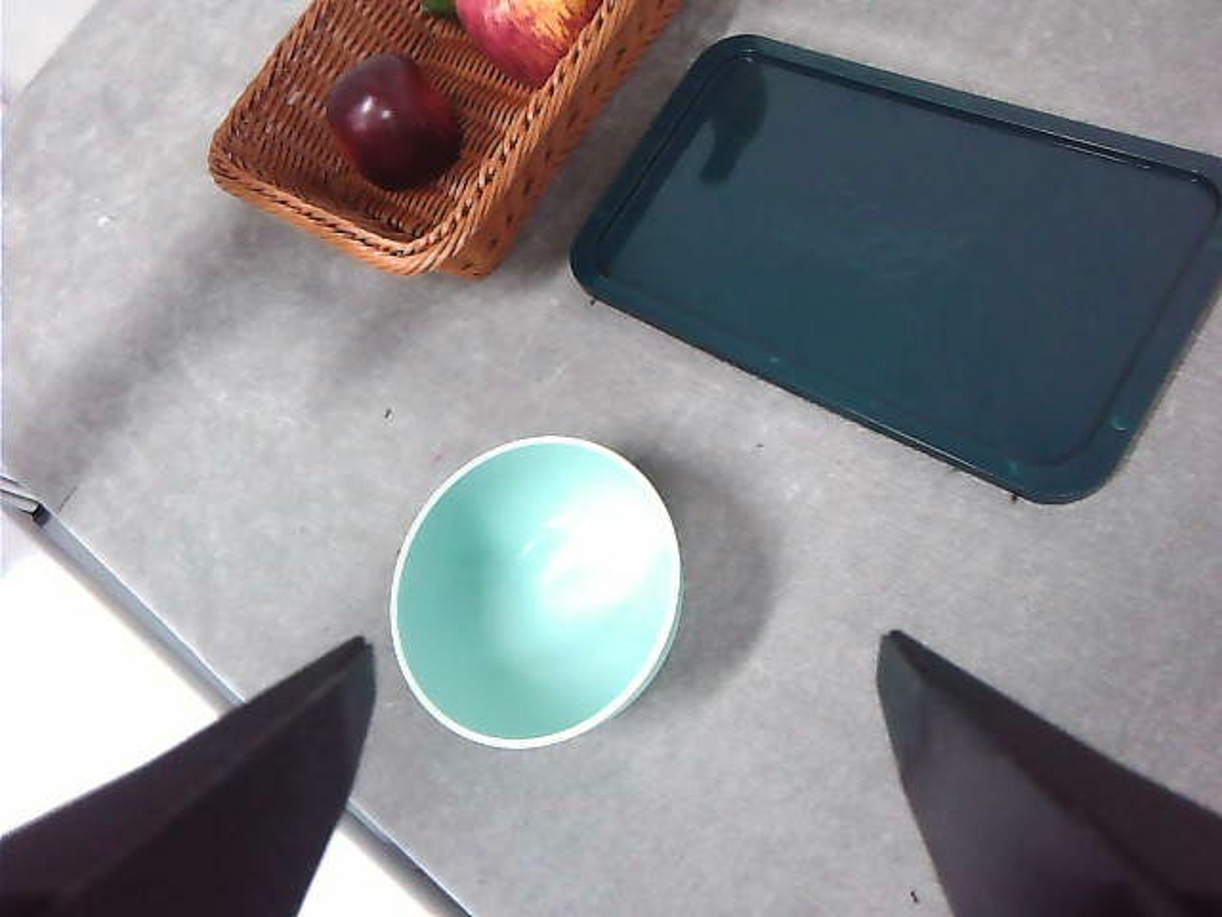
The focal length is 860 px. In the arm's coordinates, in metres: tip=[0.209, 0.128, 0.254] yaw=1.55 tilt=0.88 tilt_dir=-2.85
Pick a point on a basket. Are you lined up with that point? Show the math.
Basket: at (461, 213)
Going straight down, the gripper lands at: (843, 792)
Offset right in the image ≈ -0.138 m
Offset up in the image ≈ 0.248 m
Image right, in the arm's axes = (cos(yaw), sin(yaw)) = (cos(1.55), sin(1.55)) = (0.021, 1.000)
Image up, in the arm's axes = (-sin(yaw), cos(yaw)) = (-1.000, 0.021)
Move = offset right * image right + offset up * image up = -0.138 * (0.021, 1.000) + 0.248 * (-1.000, 0.021) = (-0.251, -0.133) m
Goal = tip + move = (0.209, 0.128) + (-0.251, -0.133) = (-0.042, -0.005) m
Length of the move = sqrt((-0.251)^2 + (-0.133)^2) = 0.284 m
Lined up (within 0.02 m)? 0.284 >= 0.02, so no
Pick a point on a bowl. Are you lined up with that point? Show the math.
Bowl: at (537, 591)
Going straight down, the gripper lands at: (843, 792)
Offset right in the image ≈ -0.124 m
Offset up in the image ≈ 0.085 m
Image right, in the arm's axes = (cos(yaw), sin(yaw)) = (cos(1.55), sin(1.55)) = (0.021, 1.000)
Image up, in the arm's axes = (-sin(yaw), cos(yaw)) = (-1.000, 0.021)
Move = offset right * image right + offset up * image up = -0.124 * (0.021, 1.000) + 0.085 * (-1.000, 0.021) = (-0.088, -0.122) m
Goal = tip + move = (0.209, 0.128) + (-0.088, -0.122) = (0.121, 0.006) m
Length of the move = sqrt((-0.088)^2 + (-0.122)^2) = 0.150 m
Lined up (within 0.02 m)? 0.150 >= 0.02, so no
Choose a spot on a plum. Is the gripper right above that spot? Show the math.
Plum: at (392, 119)
Going straight down, the gripper lands at: (843, 792)
Offset right in the image ≈ -0.186 m
Offset up in the image ≈ 0.323 m
Image right, in the arm's axes = (cos(yaw), sin(yaw)) = (cos(1.55), sin(1.55)) = (0.021, 1.000)
Image up, in the arm's axes = (-sin(yaw), cos(yaw)) = (-1.000, 0.021)
Move = offset right * image right + offset up * image up = -0.186 * (0.021, 1.000) + 0.323 * (-1.000, 0.021) = (-0.327, -0.179) m
Goal = tip + move = (0.209, 0.128) + (-0.327, -0.179) = (-0.118, -0.051) m
Length of the move = sqrt((-0.327)^2 + (-0.179)^2) = 0.373 m
Lined up (within 0.02 m)? 0.373 >= 0.02, so no
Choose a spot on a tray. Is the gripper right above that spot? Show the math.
Tray: at (917, 268)
Going straight down, the gripper lands at: (843, 792)
Offset right in the image ≈ 0.057 m
Offset up in the image ≈ 0.214 m
Image right, in the arm's axes = (cos(yaw), sin(yaw)) = (cos(1.55), sin(1.55)) = (0.021, 1.000)
Image up, in the arm's axes = (-sin(yaw), cos(yaw)) = (-1.000, 0.021)
Move = offset right * image right + offset up * image up = 0.057 * (0.021, 1.000) + 0.214 * (-1.000, 0.021) = (-0.213, 0.061) m
Goal = tip + move = (0.209, 0.128) + (-0.213, 0.061) = (-0.004, 0.189) m
Length of the move = sqrt((-0.213)^2 + 0.061^2) = 0.222 m
Lined up (within 0.02 m)? 0.222 >= 0.02, so no
